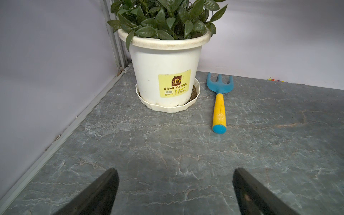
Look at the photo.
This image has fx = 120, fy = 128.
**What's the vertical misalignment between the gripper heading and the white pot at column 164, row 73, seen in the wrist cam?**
3.8 cm up

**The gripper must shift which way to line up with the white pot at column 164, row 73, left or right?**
Left

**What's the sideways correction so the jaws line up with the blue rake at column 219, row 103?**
10.6 cm right

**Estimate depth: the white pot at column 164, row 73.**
21.3 cm

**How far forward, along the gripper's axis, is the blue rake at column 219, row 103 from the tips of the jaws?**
18.2 cm

